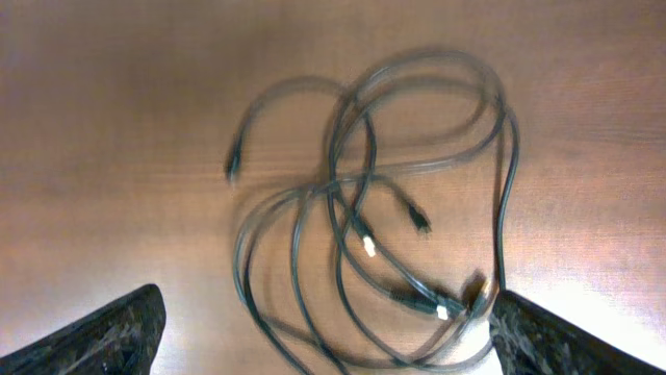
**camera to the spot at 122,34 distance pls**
425 millimetres.

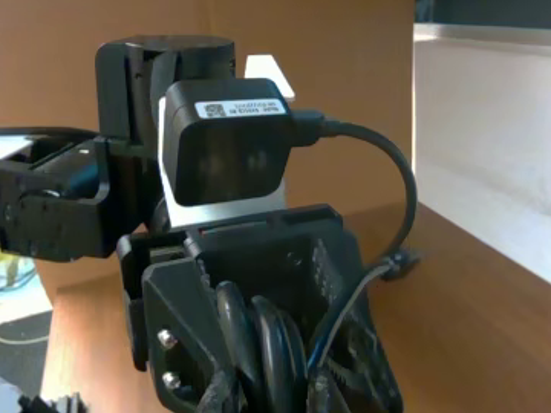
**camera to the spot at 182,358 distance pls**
191 millimetres.

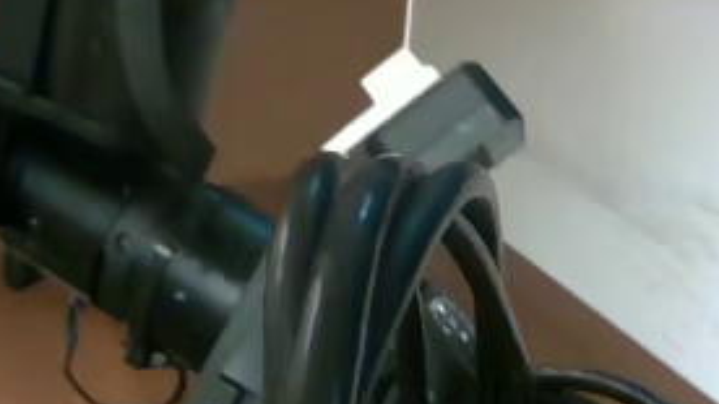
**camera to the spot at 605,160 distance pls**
864 millimetres.

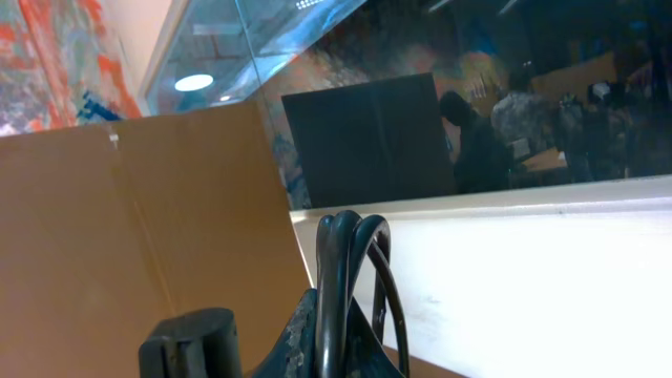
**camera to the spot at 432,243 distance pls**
701 millimetres.

